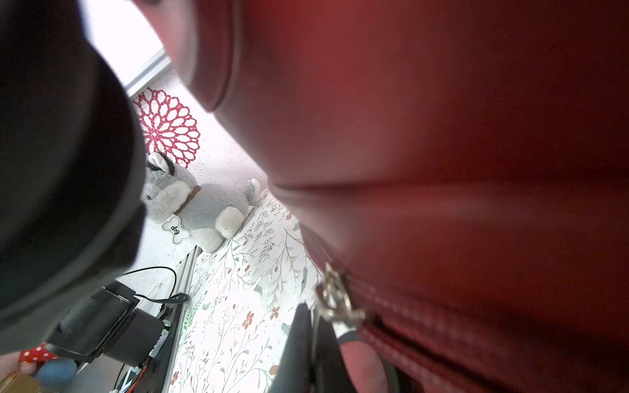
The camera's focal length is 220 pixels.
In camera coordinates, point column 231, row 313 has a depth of 30 centimetres.
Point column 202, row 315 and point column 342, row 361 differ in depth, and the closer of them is point column 342, row 361.
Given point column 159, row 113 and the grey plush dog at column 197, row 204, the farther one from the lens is point column 159, row 113.
